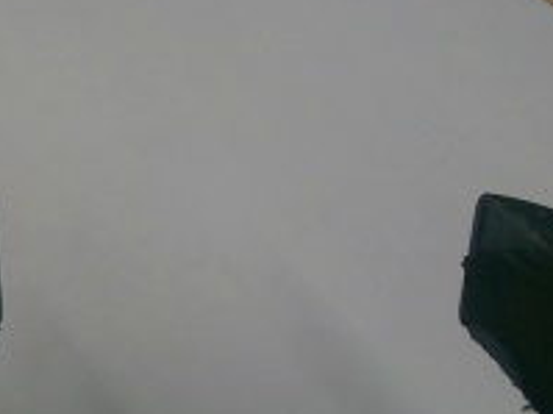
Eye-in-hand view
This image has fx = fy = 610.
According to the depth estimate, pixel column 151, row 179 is 0.19 m from the camera.
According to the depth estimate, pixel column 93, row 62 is 0.22 m from the camera.
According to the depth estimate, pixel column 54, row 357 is 0.14 m from the camera.
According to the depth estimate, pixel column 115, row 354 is 0.15 m from the camera.
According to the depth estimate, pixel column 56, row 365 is 0.14 m from the camera.
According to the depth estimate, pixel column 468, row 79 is 0.30 m from the camera.
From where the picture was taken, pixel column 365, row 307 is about 0.19 m away.
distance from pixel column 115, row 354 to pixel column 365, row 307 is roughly 0.08 m
